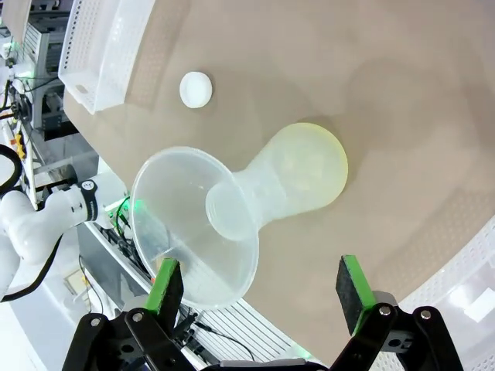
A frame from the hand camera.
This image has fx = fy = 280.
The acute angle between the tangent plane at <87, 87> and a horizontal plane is 87 deg.
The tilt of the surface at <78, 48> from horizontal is 83 deg.
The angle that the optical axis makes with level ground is 53 deg.
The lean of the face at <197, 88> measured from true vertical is 90 deg.
